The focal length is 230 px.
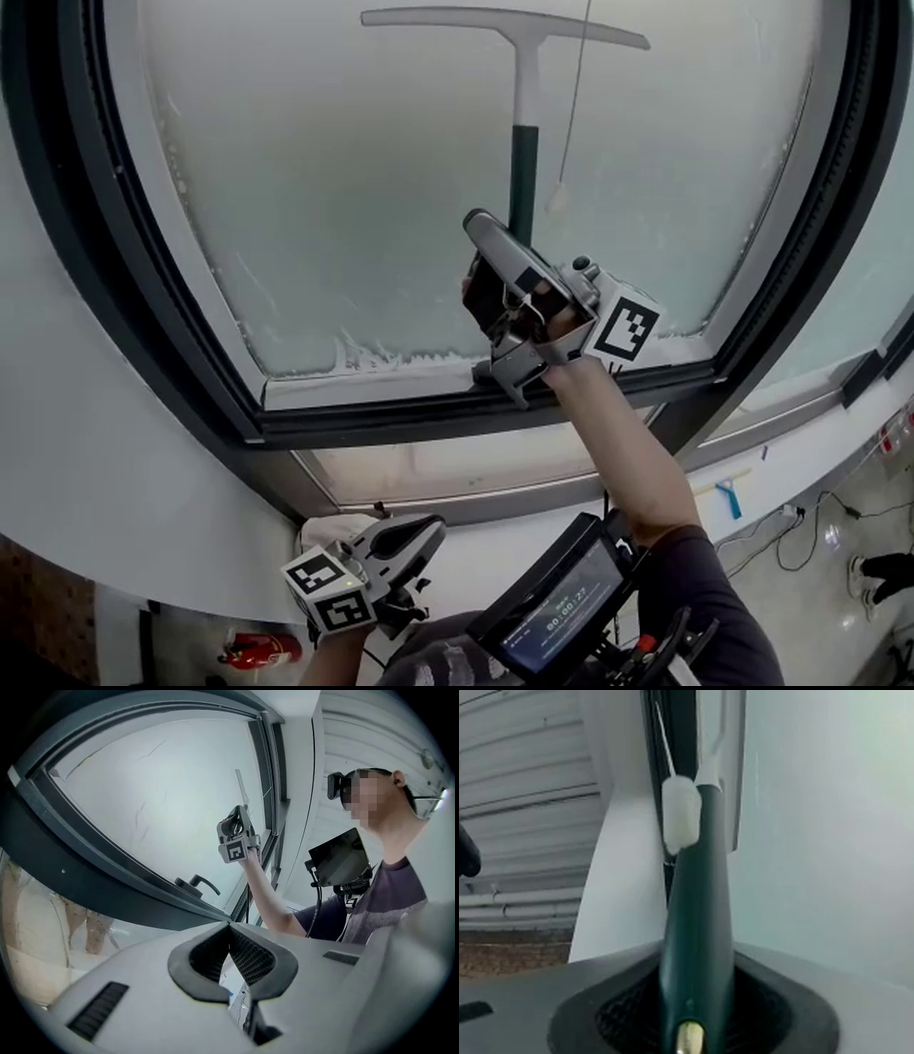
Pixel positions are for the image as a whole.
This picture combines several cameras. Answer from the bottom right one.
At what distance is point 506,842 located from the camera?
1.671 metres

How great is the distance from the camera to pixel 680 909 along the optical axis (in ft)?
0.331

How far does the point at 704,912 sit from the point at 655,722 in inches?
15.45

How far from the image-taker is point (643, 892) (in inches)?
26.01

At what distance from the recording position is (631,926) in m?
0.581

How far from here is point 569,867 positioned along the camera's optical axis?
75.86 inches

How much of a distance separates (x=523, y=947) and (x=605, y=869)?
1664 millimetres

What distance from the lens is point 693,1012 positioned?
7.6 cm

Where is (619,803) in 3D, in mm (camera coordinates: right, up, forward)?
(-321, 313, 1050)

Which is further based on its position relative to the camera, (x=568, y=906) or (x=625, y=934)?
(x=568, y=906)

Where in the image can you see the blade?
(732, 718)

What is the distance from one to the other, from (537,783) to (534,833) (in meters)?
0.428

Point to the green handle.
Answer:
[696,903]

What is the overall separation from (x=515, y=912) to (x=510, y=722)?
1.381 m

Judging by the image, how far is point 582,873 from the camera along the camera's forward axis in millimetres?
1987

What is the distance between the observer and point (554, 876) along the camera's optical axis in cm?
197.4

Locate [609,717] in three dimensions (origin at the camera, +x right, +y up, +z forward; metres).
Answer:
(-0.401, 0.757, 0.987)

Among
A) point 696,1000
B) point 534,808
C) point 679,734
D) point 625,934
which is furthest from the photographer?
point 534,808

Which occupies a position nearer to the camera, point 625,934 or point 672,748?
point 672,748
